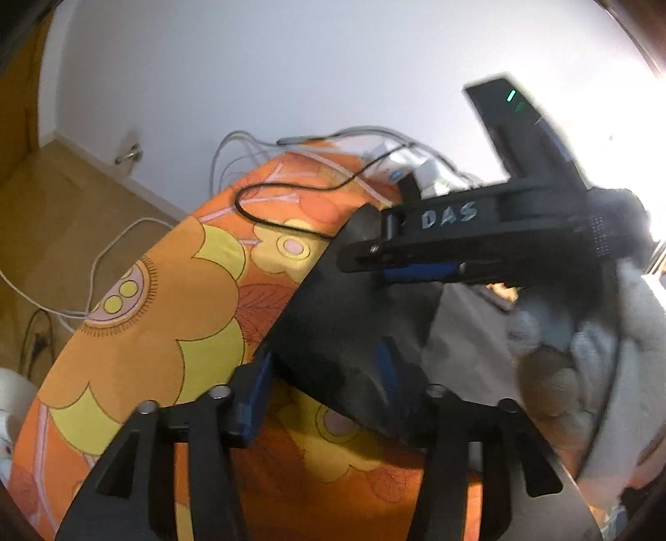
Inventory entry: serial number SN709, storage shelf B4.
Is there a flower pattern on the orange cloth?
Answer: Yes, there is.
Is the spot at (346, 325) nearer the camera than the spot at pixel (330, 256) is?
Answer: Yes.
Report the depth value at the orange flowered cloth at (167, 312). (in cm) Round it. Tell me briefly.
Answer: 11 centimeters.
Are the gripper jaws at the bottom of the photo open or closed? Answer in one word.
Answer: Open
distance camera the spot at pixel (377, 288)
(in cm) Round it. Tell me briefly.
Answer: Approximately 18 centimeters.
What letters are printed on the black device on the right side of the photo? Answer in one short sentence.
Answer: The letters on it are DAS.
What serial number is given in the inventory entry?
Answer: The serial number is SN709.
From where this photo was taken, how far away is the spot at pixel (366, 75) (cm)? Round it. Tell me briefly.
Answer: About 29 centimeters from the camera.
